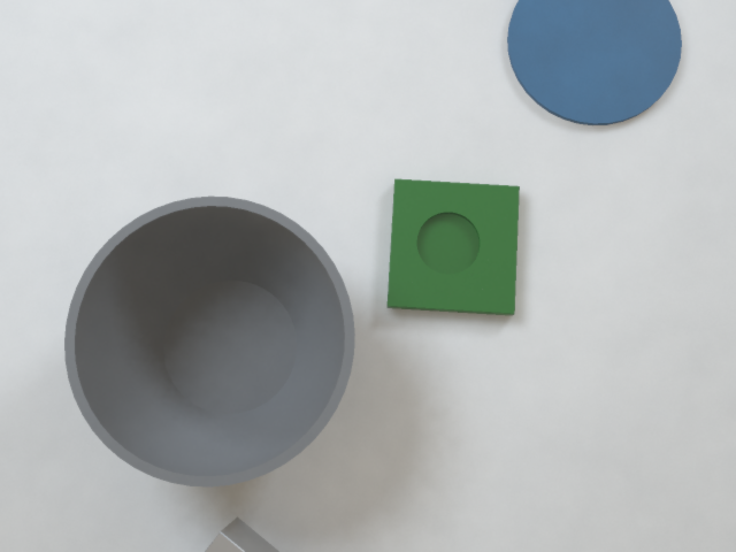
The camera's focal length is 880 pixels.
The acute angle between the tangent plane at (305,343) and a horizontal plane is 52 degrees.
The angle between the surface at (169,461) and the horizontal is 77 degrees.
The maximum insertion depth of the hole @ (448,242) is 0.4 centimeters.
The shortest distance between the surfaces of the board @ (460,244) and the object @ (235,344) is 3.7 centimeters.
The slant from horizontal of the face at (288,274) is 58 degrees.
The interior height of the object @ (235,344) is 6.3 centimeters.
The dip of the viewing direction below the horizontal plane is 82 degrees.
